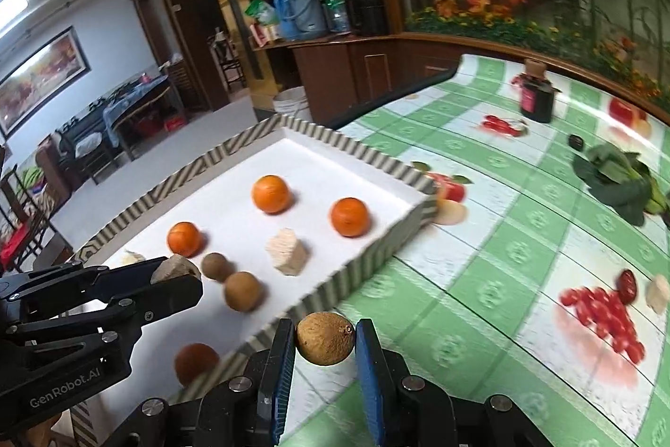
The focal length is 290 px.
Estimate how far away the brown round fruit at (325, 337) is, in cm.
12.1
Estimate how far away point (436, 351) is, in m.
0.160
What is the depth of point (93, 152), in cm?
270.5
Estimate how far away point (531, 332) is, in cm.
14.8
